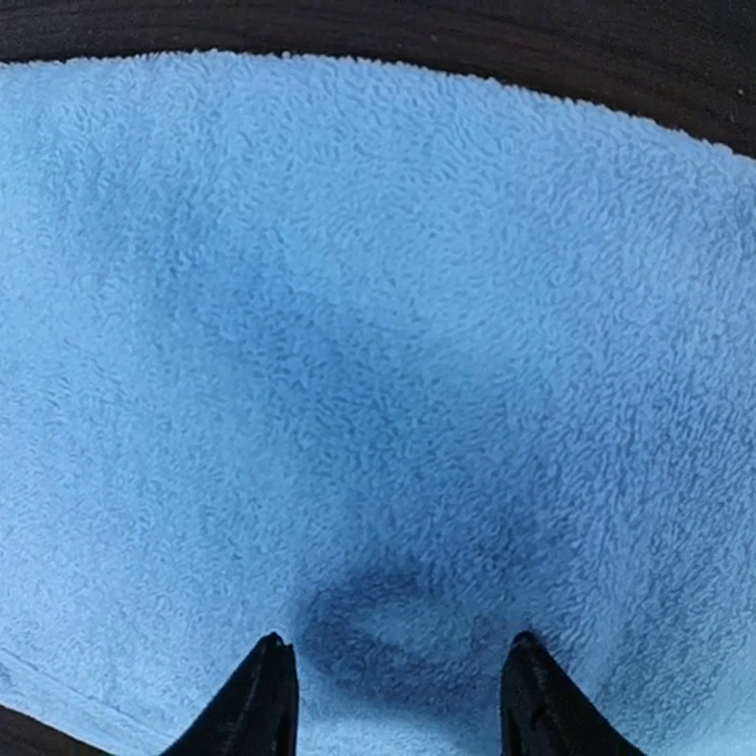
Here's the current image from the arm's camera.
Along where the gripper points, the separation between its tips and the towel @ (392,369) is 0.8 in.
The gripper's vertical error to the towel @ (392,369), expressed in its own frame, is 2.0 in up.
